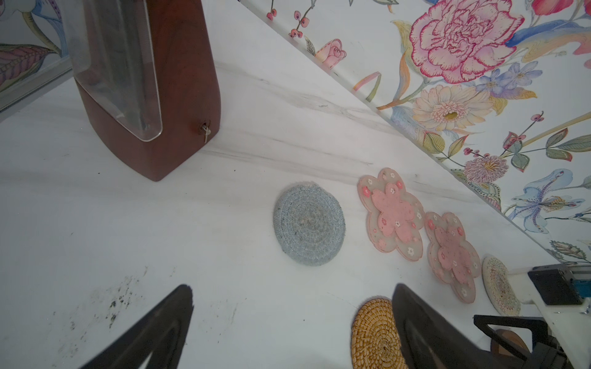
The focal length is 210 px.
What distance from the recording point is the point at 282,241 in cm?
25.7

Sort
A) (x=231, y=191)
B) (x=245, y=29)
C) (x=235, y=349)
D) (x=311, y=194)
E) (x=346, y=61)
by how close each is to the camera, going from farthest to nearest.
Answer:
(x=346, y=61) → (x=245, y=29) → (x=311, y=194) → (x=231, y=191) → (x=235, y=349)

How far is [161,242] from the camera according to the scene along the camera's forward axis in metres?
0.210

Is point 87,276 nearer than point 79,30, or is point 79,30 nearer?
point 79,30

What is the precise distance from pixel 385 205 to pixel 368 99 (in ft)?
0.814

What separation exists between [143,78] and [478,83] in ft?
1.711

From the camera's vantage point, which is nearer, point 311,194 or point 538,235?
point 311,194

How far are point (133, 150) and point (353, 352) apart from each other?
0.317 metres

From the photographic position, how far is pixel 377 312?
28.0 cm

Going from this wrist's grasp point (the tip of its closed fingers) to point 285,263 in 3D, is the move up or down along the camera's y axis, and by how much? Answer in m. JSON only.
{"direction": "down", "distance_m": 0.045}

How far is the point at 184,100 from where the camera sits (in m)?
0.181

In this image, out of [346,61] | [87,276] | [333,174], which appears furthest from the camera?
[346,61]

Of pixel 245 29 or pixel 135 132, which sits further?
pixel 245 29

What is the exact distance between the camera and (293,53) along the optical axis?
399 millimetres

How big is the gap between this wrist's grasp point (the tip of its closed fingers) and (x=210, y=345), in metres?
0.163

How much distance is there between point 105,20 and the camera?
0.121 m

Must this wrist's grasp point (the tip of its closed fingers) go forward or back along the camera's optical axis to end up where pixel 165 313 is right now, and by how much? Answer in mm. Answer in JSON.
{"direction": "back", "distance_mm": 18}

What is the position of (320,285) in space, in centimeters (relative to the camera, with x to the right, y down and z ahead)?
(3.6, 12.6, 26.4)

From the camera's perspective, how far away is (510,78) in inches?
14.41

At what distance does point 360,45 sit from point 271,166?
1.003 feet

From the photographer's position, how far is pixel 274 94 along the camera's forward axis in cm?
34.1

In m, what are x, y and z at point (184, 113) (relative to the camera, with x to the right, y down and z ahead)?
(-0.100, -0.056, 0.191)

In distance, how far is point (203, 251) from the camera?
0.222 m

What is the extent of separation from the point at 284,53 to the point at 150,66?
301 millimetres

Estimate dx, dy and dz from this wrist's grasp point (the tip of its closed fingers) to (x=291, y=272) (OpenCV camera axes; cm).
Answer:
(0.0, 5.6, 16.0)

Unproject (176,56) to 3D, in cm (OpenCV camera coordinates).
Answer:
(-8.2, -8.1, 14.6)

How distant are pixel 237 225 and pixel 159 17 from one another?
0.188 metres
